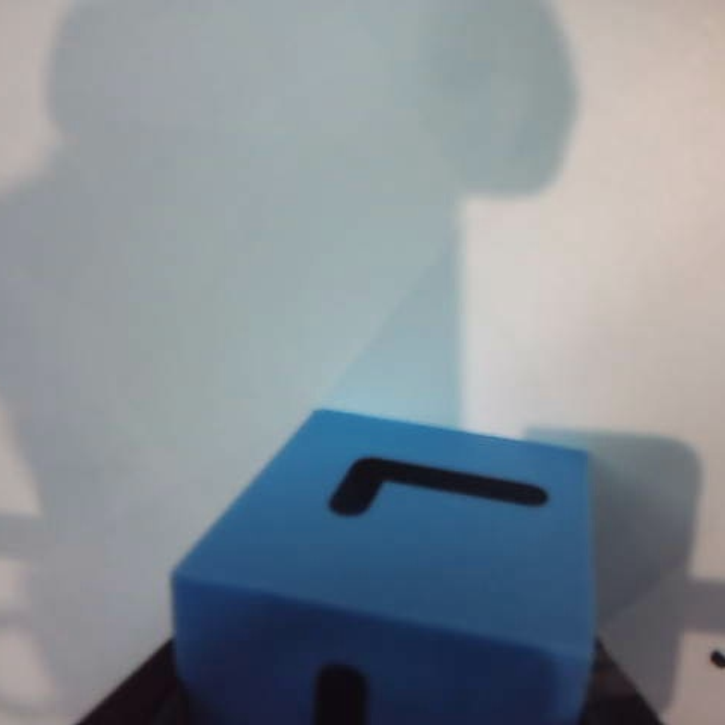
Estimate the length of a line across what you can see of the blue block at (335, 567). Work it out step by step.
Physical size ≈ 4.8 cm
Edges: (177, 567), (591, 567)
Size in pixels = 591 − 177 = 414 px
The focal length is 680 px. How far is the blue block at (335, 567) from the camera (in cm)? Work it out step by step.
Depth = focal length × physical size ÷ size in pixels = 680 × 4.8 ÷ 414 = 7.9 cm
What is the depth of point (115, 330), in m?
0.13
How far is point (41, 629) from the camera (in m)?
0.16
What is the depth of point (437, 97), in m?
0.10
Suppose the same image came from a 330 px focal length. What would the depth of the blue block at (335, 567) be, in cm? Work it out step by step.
Depth = focal length × physical size ÷ size in pixels = 330 × 4.8 ÷ 414 = 3.8 cm
